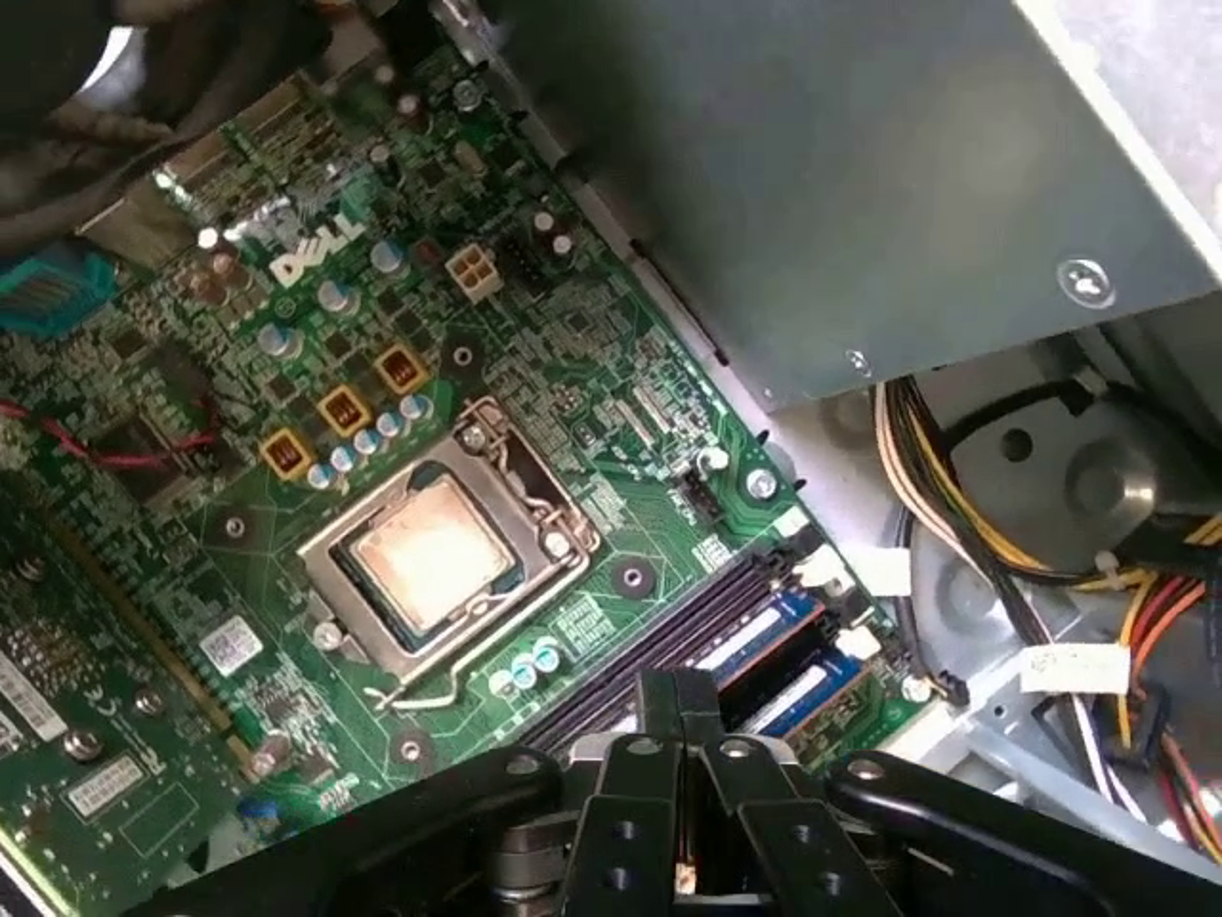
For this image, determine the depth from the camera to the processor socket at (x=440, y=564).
That's 0.197 meters.
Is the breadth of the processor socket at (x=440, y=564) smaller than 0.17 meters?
Yes.
